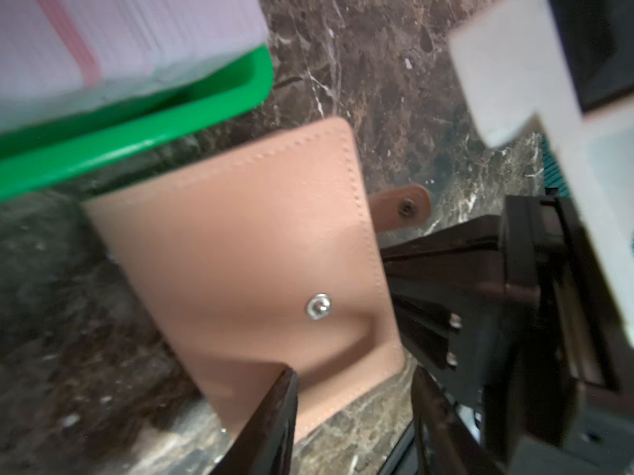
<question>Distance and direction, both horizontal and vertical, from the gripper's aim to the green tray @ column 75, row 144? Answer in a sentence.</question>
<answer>To aim the arm at the green tray @ column 75, row 144, jog it 5.4cm to the left and 7.9cm up.</answer>
